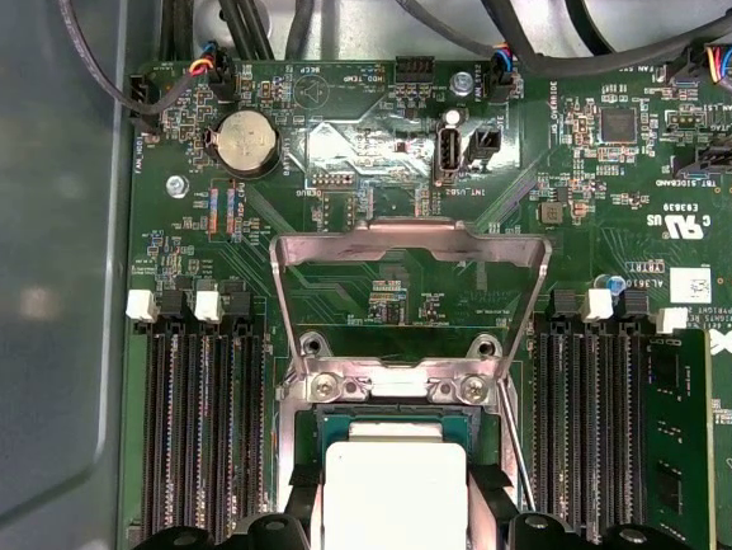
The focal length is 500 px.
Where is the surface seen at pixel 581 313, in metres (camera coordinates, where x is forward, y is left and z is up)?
(0.151, -0.065, -0.012)

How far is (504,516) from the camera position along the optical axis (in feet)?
0.365

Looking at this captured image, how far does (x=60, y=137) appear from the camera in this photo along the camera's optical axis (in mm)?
134

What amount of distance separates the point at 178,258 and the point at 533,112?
0.128m

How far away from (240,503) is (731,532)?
0.510ft

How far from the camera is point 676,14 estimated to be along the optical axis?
183 millimetres

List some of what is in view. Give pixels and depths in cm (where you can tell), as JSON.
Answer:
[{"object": "green motherboard", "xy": [341, 167], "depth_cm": 16.8}, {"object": "cpu cover", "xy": [410, 241]}]

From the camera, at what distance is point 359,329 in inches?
6.41

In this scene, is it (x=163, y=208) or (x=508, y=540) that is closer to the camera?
(x=508, y=540)

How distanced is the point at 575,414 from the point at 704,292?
5.8 centimetres

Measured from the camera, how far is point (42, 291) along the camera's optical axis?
0.420 ft

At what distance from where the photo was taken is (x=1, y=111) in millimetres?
114

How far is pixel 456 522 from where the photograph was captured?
0.482 feet

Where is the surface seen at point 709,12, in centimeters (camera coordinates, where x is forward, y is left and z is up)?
(18.2, -12.5, 9.5)

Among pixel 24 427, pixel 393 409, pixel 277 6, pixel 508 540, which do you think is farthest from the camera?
pixel 277 6

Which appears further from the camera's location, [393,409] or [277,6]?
[277,6]

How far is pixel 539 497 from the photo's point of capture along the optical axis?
0.509ft

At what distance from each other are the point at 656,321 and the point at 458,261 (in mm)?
61
